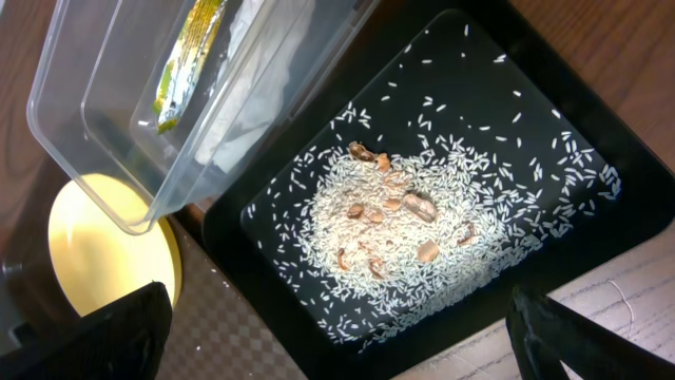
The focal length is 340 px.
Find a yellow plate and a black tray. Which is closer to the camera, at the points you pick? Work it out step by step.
Yellow plate: pixel (109, 262), depth ≈ 37.9 cm
Black tray: pixel (608, 233), depth ≈ 20.7 cm
Comparison: 20.7 < 37.9
Closer: black tray
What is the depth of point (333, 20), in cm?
24.3
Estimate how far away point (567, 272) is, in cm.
20.9
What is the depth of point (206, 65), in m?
0.282
